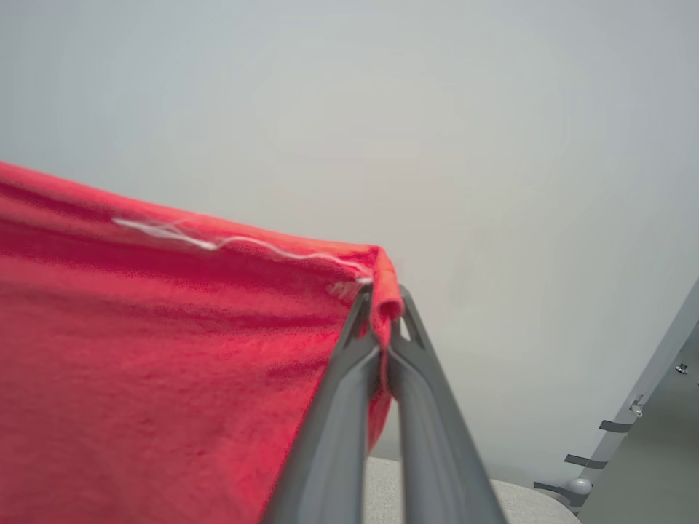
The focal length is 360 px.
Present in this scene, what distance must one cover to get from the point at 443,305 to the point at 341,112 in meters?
0.304

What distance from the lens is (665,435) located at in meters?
1.119

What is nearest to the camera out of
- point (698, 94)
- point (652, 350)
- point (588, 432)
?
point (698, 94)

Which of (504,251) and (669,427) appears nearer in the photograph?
(504,251)

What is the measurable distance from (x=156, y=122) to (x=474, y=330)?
0.560m

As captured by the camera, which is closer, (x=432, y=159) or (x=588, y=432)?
(x=432, y=159)

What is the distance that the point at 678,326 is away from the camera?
1.468ft

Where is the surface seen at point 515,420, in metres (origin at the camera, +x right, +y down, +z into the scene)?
(0.276, 0.265, 0.578)

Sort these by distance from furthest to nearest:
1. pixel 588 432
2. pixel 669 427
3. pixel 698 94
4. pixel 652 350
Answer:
pixel 669 427 > pixel 588 432 > pixel 652 350 > pixel 698 94

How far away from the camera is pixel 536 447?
589 mm

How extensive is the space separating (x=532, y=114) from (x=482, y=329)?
0.983 ft

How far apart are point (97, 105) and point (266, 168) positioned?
284 mm

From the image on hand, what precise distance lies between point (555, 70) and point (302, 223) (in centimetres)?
36.9

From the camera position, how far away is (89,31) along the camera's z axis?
0.500 m

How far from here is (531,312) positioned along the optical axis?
49.2 centimetres

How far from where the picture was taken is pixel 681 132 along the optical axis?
0.363m

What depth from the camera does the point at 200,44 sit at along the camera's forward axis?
46.8cm

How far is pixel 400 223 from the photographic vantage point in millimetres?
492

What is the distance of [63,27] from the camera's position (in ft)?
1.665

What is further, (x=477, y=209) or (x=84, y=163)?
(x=84, y=163)

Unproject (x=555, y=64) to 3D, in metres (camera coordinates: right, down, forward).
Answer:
(0.226, -0.217, 0.373)

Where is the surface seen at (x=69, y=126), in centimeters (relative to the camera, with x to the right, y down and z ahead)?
(-44.3, -21.5, 57.3)

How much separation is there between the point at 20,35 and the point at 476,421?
94.4 cm
